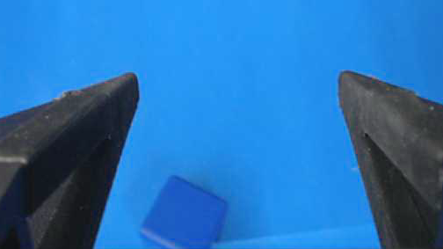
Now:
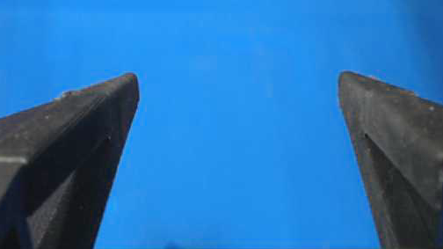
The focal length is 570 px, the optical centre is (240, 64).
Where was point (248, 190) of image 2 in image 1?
[272, 115]
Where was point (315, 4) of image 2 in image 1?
out of view
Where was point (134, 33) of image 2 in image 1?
out of view
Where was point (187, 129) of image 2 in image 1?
[199, 45]
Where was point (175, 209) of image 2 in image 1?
[188, 140]
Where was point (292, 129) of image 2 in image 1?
[322, 42]
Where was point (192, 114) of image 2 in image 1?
[205, 27]
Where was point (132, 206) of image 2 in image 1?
[138, 137]
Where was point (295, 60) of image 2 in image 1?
out of view
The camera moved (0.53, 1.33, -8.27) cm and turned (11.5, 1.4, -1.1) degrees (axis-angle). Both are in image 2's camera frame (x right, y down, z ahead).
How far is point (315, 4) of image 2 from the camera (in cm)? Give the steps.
In image 1: out of view, so can't triangulate
Estimated depth ≈ 60.2 cm
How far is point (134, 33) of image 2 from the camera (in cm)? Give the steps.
In image 1: out of view, so can't triangulate
Estimated depth ≈ 55.7 cm
